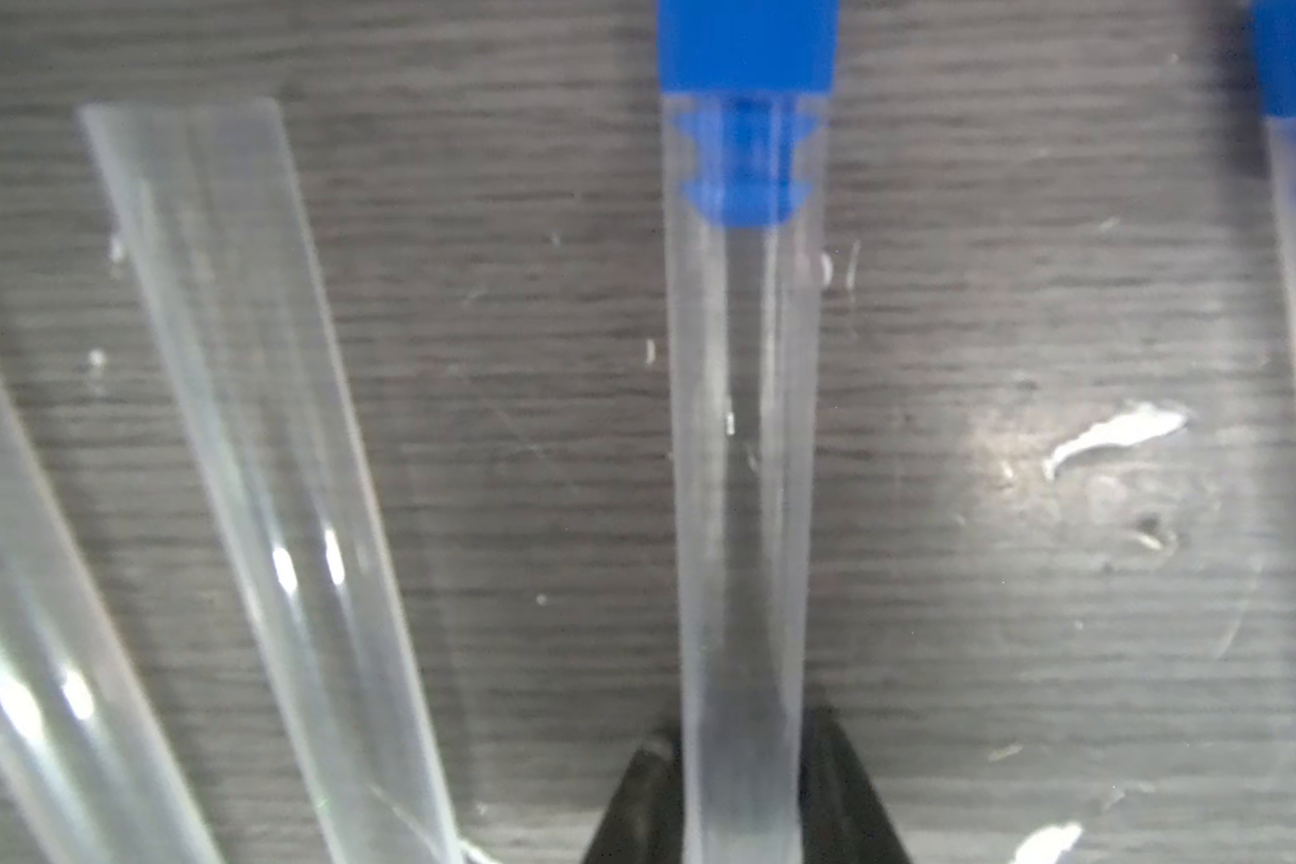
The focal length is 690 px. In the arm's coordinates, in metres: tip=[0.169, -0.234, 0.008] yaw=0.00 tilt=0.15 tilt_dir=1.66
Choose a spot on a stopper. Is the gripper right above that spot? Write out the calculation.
Stopper: pixel (745, 14)
Spot straight below the gripper: (724, 774)
Gap right in the picture ~ 0.002 m
Gap up in the picture ~ 0.088 m
Picture right, in the arm's axes = (cos(yaw), sin(yaw)) = (cos(0.00), sin(0.00)) = (1.000, 0.000)
Picture up, in the arm's axes = (-sin(yaw), cos(yaw)) = (0.000, 1.000)
Move = gap right * picture right + gap up * picture up = 0.002 * (1.000, 0.000) + 0.088 * (0.000, 1.000) = (0.002, 0.088) m
Goal = tip + move = (0.169, -0.234) + (0.002, 0.088) = (0.171, -0.146) m
Distance to move = sqrt(0.002**2 + 0.088**2) = 0.088 m
Lined up (within 0.02 m)? 0.088 >= 0.02, so no
